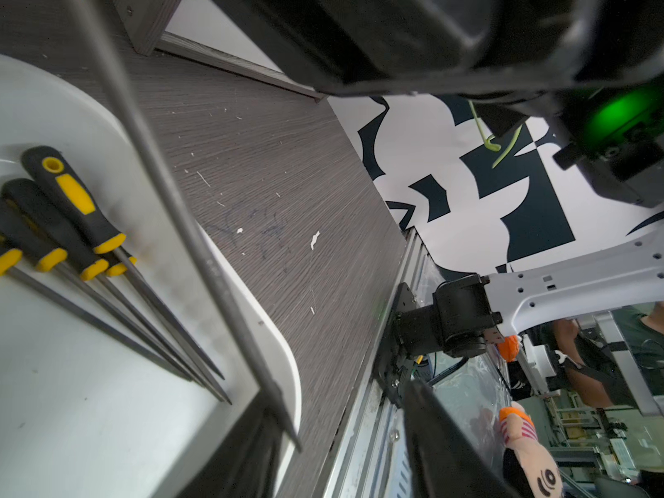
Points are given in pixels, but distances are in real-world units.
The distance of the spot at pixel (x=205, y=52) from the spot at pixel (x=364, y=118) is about 15.7 in.
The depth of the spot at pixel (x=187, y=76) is 11.7 in.
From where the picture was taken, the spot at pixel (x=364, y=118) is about 24.6 in away.
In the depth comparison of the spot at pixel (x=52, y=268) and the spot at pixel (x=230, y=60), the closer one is the spot at pixel (x=52, y=268).
